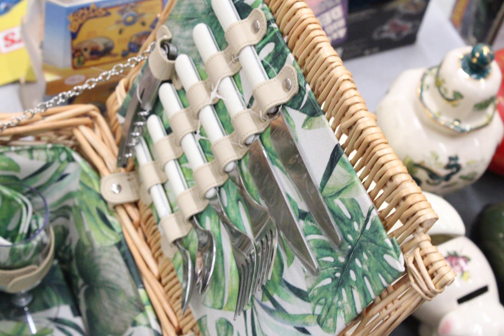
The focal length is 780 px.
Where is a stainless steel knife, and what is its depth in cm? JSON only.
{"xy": [279, 204], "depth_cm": 55.8}
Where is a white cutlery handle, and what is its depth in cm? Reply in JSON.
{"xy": [206, 110], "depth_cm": 60.5}
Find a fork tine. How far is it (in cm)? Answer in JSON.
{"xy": [239, 290], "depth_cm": 59.4}
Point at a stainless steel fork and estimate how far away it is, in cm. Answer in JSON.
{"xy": [259, 233], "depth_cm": 58.0}
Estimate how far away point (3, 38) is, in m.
0.851
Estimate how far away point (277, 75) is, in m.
0.555
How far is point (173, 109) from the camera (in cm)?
63.5
